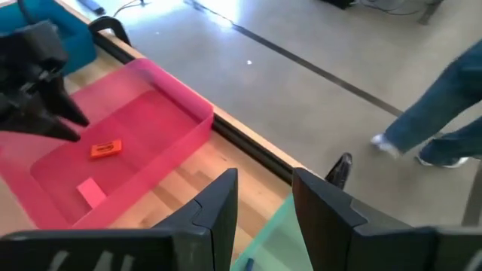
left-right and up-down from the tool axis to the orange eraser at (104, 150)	left: 23.9 cm, down: 10.2 cm
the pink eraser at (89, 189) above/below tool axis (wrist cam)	down: 14.0 cm
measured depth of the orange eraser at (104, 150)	38.9 cm
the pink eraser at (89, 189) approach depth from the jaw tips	20.5 cm
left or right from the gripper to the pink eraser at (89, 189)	left
